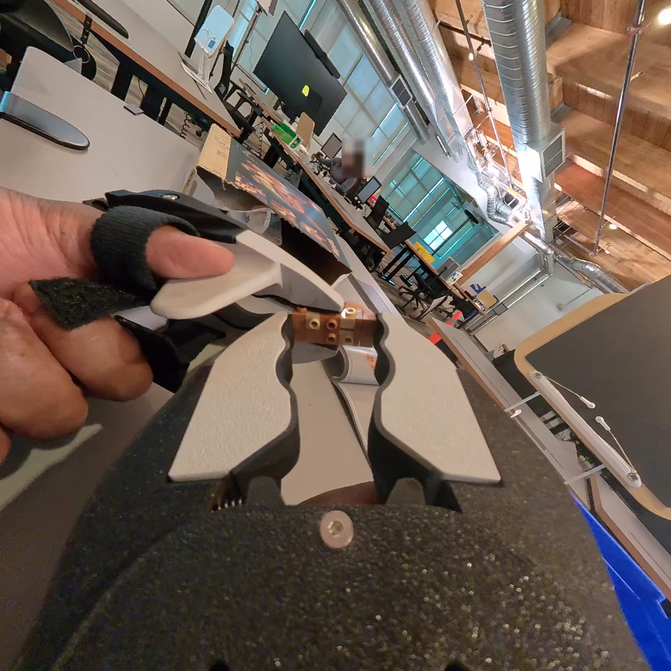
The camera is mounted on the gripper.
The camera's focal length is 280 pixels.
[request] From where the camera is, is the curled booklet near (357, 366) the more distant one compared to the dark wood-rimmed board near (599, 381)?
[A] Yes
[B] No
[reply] B
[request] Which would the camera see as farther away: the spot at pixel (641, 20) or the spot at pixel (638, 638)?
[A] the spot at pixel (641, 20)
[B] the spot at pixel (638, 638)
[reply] A
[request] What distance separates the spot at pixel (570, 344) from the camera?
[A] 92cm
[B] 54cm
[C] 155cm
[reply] B
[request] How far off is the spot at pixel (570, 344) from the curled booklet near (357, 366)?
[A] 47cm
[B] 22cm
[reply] A
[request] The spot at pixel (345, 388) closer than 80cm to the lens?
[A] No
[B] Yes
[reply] B
